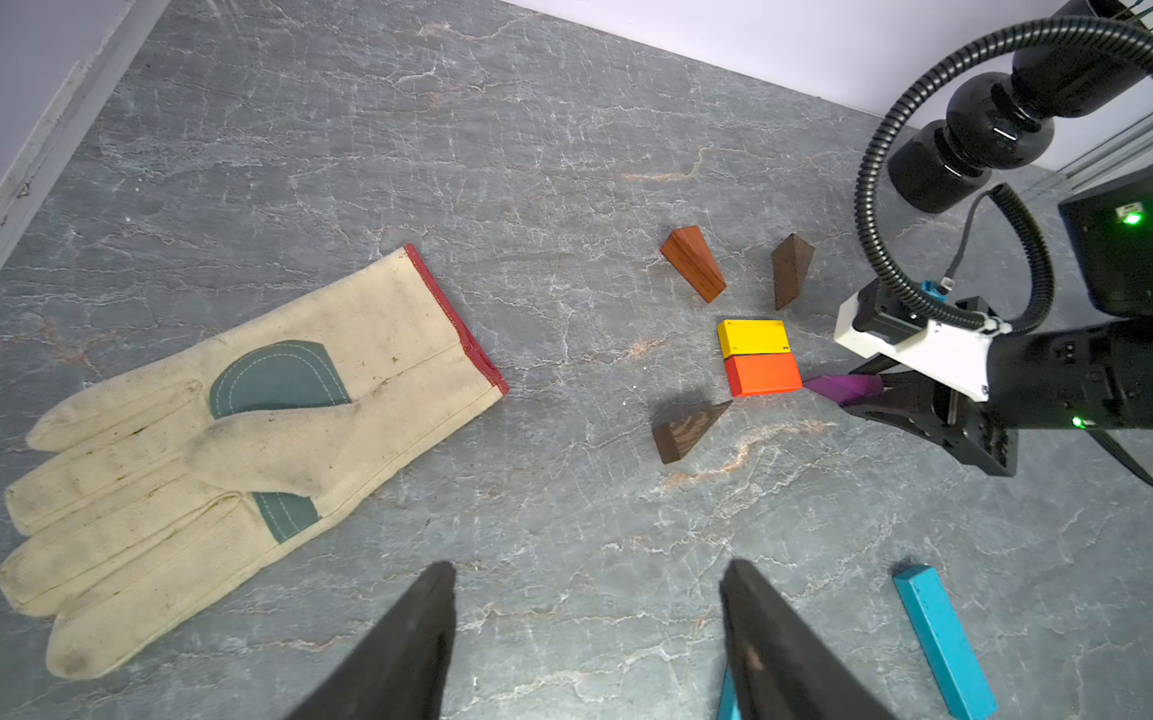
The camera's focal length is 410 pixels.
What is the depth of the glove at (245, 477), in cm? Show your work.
True span ≈ 13.3 cm
Edge pixels: (167, 358), (292, 549)
Span in pixels = √((292 - 167)² + (549 - 358)²) = 228 px
Distance = focal length · true span / span in pixels = 410 · 13.3 / 228 = 23.9 cm
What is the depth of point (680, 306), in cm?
35.7
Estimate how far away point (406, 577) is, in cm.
24.4
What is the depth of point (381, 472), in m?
0.248
